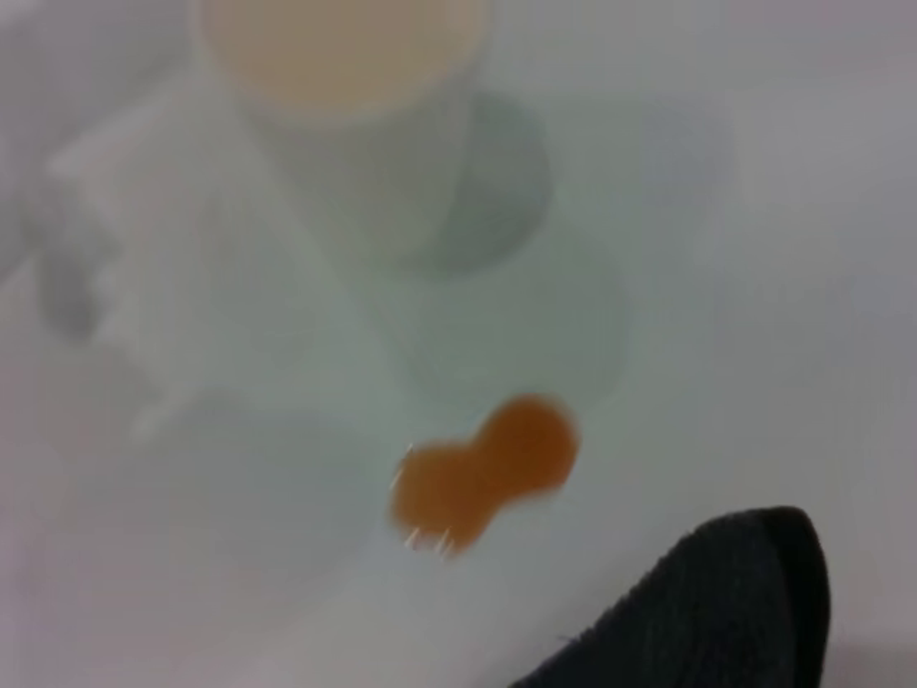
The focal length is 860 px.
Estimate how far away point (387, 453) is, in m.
0.260
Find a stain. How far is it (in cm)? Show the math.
Position in the image: (483, 469)
Edges: (395, 522), (574, 429)
Size in the image = √((574 − 395)² + (522 − 429)²) = 202 px
Real size ≈ 6.0 cm
Distance = focal length × real size ÷ size in the image = 860 × 6.0 ÷ 202 = 25.5 cm
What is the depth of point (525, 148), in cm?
30.7
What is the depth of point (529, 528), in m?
0.251
